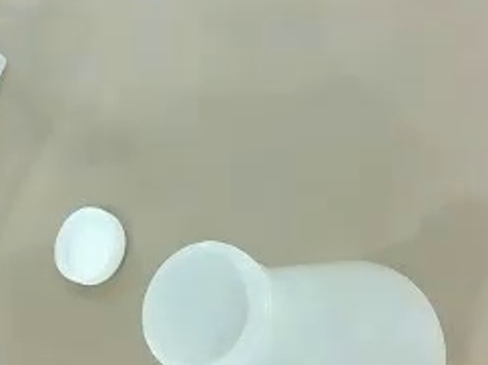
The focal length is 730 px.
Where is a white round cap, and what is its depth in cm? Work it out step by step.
Pixel: (91, 243)
Edge pixels: (72, 282), (107, 212)
Apparent size = √((107 − 72)² + (282 − 212)²) = 78 px
Real size ≈ 5.3 cm
Distance = focal length × real size / apparent size = 730 × 5.3 / 78 = 49.6 cm
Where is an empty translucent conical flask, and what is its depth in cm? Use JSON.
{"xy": [300, 337], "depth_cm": 24.3}
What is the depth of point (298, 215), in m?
0.422
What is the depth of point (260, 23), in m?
0.483
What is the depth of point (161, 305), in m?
0.250
